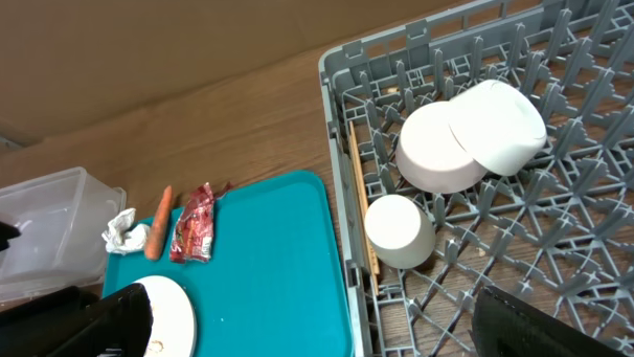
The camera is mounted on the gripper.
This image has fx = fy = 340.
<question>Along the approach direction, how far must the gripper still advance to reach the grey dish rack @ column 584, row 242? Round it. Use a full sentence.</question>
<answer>In the gripper's forward direction, the gap from the tips to the grey dish rack measures 24 centimetres.</answer>
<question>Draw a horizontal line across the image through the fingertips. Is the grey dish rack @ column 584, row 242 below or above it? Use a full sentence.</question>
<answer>The grey dish rack @ column 584, row 242 appears above the fingertips in the image.</answer>
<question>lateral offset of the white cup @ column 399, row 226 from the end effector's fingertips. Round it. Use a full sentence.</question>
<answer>The side-to-side move that centers the gripper on the white cup @ column 399, row 226 is 9 centimetres right.</answer>
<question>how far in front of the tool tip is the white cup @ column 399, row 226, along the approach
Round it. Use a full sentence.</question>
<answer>Looking down the gripper's axis, the fingertips are behind the white cup @ column 399, row 226 by 22 centimetres.</answer>
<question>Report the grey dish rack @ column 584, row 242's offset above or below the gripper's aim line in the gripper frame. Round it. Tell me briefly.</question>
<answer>It's 15 centimetres down.</answer>
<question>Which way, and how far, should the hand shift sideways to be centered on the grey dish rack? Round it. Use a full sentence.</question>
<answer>The arm's lateral step to align the jaws with the grey dish rack is 30 centimetres right.</answer>
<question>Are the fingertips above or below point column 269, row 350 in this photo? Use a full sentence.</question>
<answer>In the photo, the fingertips are above point column 269, row 350.</answer>
